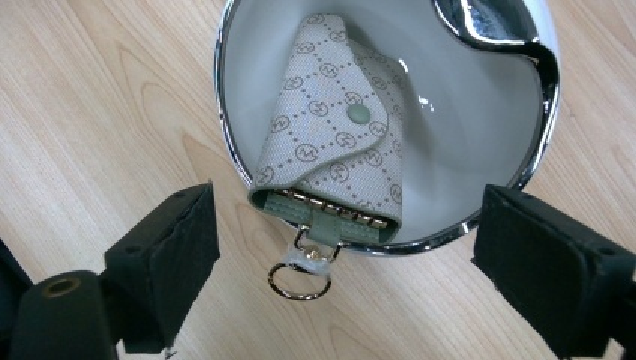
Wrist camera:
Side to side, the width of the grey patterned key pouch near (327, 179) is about 6 centimetres.
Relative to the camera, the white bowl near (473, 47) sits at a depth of 10 centimetres.
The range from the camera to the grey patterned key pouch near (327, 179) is 13 centimetres.
